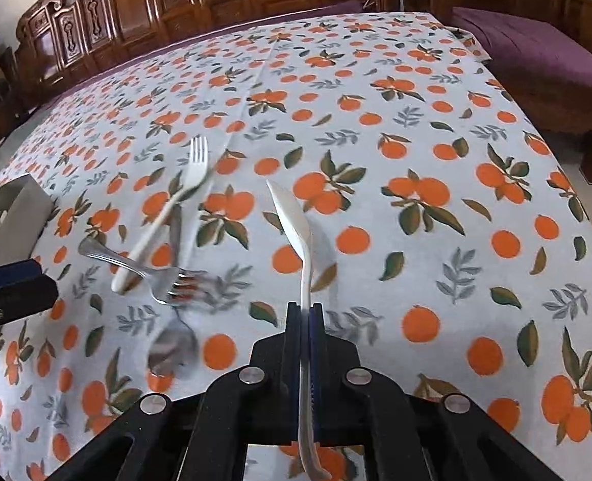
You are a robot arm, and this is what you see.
How much more depth does point (395, 76) have than point (528, 235)? Around 14.6 cm, I think.
Do you think point (327, 384) or point (352, 215) is closer to the camera? Point (327, 384) is closest.
camera to point (164, 151) distance pls 30.7 cm, roughly.
Can you tell how far point (495, 133) is from the camera? Close to 23.0 cm.
is point (107, 416) closer than 10 cm to the camera
True or false? false
I need the actual distance from point (164, 151) to point (528, 235), not the on-screen one. Somewhere around 34.0 cm.
